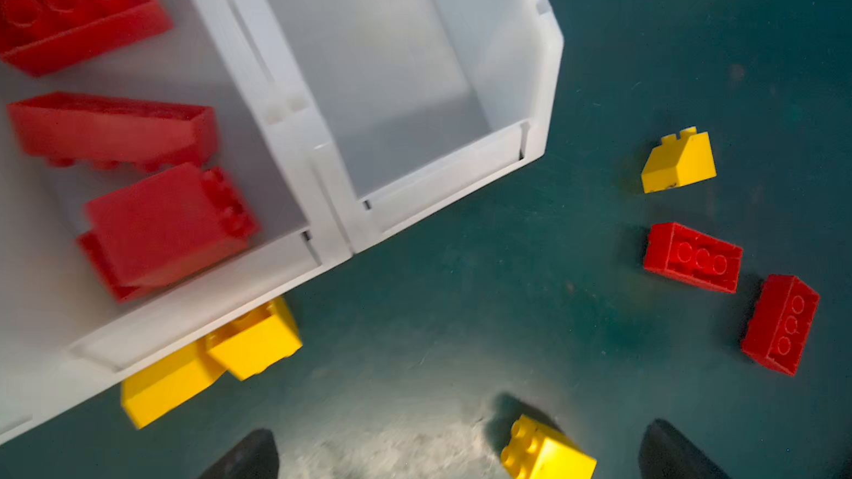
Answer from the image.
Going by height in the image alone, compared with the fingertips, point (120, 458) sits lower.
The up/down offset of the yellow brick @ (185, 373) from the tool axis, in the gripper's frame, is 36 mm down.
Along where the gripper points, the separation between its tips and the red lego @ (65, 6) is 121 mm.
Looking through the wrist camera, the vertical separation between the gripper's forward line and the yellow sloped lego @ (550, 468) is 119 mm down.
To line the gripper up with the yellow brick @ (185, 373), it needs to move 115 mm to the left.
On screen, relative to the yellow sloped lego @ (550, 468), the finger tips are higher.
